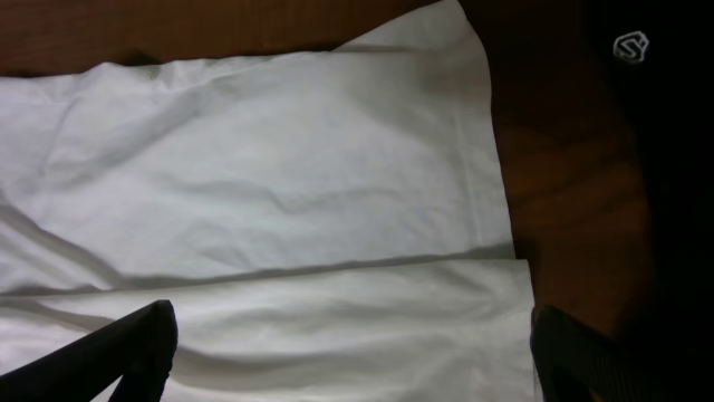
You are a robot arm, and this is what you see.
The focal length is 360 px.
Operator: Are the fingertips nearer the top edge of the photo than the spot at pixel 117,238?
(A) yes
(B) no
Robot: B
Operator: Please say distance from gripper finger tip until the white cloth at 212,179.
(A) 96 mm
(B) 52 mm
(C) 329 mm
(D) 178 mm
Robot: D
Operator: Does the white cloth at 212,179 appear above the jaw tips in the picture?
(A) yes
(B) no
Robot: A
